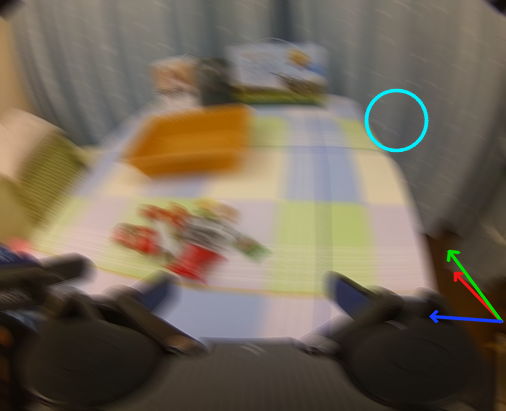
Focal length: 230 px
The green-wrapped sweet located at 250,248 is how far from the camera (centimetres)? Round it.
33 centimeters
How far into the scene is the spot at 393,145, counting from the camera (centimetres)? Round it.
92 centimeters
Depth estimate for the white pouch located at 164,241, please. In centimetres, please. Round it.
34 centimeters
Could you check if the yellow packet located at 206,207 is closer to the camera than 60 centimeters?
Yes
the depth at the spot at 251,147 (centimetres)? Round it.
55 centimeters
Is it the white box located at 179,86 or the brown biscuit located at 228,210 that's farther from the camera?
The white box
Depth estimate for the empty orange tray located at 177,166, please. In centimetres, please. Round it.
47 centimeters
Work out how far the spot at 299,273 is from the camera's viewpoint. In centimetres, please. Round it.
31 centimeters
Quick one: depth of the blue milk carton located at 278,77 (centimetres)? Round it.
64 centimeters
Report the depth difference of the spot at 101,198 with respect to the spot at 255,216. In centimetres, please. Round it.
8 centimeters
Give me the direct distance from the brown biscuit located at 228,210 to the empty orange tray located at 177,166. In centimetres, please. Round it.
17 centimeters
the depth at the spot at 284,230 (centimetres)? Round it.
37 centimeters
